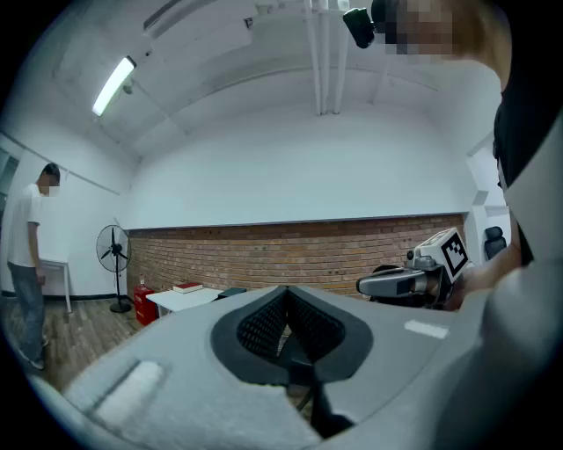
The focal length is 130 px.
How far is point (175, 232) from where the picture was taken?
4.894 ft

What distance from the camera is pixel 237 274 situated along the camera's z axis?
1.232 metres

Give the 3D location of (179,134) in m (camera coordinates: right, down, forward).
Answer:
(-1.773, -1.527, 1.684)

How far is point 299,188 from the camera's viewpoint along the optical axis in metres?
1.160

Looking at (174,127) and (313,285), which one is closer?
(313,285)

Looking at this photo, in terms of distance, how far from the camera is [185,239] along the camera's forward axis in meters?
1.438

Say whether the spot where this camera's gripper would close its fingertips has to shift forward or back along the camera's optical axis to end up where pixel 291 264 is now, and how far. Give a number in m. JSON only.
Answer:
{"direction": "forward", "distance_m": 1.059}

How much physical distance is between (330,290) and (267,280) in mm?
571

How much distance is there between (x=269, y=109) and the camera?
148.4 cm

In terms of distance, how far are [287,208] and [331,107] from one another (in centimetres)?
143.3

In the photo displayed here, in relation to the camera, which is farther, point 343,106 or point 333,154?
point 343,106

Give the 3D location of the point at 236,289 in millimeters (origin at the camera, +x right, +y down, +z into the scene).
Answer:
(-424, 600, 1091)

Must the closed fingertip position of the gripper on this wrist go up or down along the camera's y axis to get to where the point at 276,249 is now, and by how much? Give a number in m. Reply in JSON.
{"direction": "down", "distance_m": 0.188}

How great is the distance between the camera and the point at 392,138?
1103 mm

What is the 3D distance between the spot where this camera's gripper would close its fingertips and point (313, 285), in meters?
1.135

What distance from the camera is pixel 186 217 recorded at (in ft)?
4.373

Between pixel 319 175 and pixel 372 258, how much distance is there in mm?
906

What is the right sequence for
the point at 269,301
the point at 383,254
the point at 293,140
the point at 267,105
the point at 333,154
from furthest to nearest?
the point at 267,105, the point at 293,140, the point at 333,154, the point at 383,254, the point at 269,301

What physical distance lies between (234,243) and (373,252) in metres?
1.349

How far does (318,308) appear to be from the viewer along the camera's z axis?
0.232ft

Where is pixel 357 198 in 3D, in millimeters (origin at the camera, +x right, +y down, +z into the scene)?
(650, -221, 1060)

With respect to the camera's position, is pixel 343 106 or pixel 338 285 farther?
pixel 343 106

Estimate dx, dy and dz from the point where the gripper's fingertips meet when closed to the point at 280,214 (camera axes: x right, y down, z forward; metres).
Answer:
(-0.033, -0.128, 1.032)

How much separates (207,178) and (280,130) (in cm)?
102.0

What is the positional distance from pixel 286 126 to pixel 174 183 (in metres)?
1.663

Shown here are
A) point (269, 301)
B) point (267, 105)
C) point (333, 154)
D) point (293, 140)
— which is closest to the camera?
point (269, 301)

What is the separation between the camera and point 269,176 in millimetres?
1238
